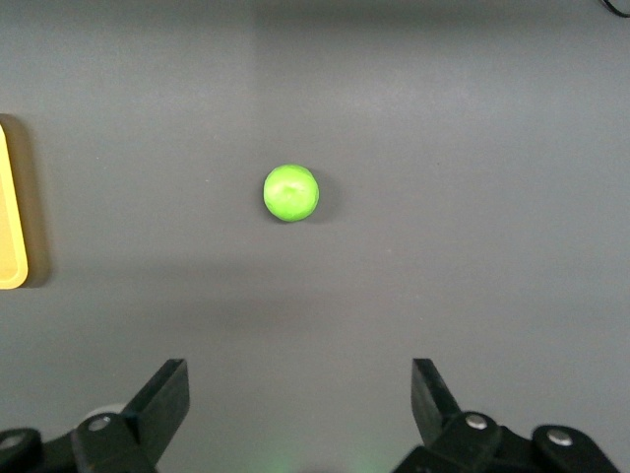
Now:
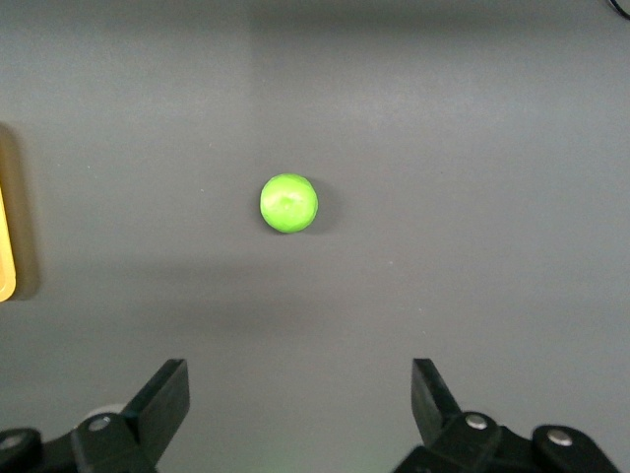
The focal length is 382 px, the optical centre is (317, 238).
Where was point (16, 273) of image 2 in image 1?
[27, 260]
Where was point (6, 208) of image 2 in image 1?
[18, 198]
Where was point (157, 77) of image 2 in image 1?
[164, 71]
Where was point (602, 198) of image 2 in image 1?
[593, 189]
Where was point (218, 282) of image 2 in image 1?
[222, 269]
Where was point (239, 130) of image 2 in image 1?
[243, 122]
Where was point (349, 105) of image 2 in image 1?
[349, 99]
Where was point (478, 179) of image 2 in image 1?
[474, 170]
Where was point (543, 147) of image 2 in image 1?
[536, 139]
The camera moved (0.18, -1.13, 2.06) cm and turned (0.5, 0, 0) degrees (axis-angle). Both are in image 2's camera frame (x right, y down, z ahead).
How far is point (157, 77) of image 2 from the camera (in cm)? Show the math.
In image 1: (164, 71)
Lens distortion: small
Without the rotation = (164, 71) rotated by (-0.5, 0, 0) degrees = (165, 75)
Parallax in x = 165 - 157 = 8 px, too small to triangulate
Depth ≈ 51.9 cm
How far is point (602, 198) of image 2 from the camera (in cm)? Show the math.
In image 1: (593, 189)
Lens distortion: small
Without the rotation = (593, 189) rotated by (-0.5, 0, 0) degrees = (593, 192)
Parallax in x = 593 - 602 = -9 px, too small to triangulate
Depth ≈ 54.5 cm
